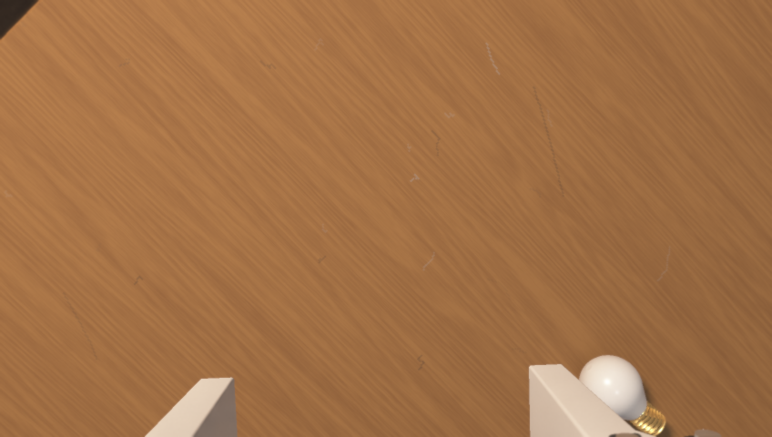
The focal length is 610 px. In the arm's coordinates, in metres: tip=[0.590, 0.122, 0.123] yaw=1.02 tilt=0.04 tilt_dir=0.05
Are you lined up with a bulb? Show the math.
Bulb: at (622, 391)
Spot straight below the gripper: (375, 319)
Gap right in the image ≈ 0.098 m
Gap up in the image ≈ -0.028 m
Image right, in the arm's axes = (cos(yaw), sin(yaw)) = (cos(1.02), sin(1.02)) = (0.523, 0.852)
Image up, in the arm's axes = (-sin(yaw), cos(yaw)) = (-0.852, 0.523)
Move = gap right × image right + gap up × image up = 0.098 × (0.523, 0.852) + (-0.028) × (-0.852, 0.523) = (0.075, 0.069) m
Goal = tip + move = (0.590, 0.122) + (0.075, 0.069) = (0.665, 0.191) m
Length of the move = √(0.075² + 0.069²) = 0.102 m
Lined up (within 0.02 m)? 0.102 ≥ 0.02, so no
